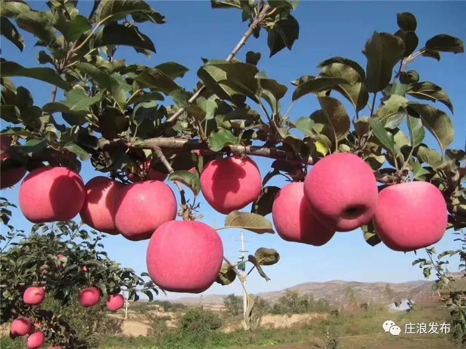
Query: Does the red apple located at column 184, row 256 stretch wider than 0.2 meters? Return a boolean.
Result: false
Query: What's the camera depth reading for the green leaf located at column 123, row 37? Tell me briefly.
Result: Looks like 0.780 meters.
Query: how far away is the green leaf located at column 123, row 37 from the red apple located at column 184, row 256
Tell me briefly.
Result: Approximately 0.286 meters.
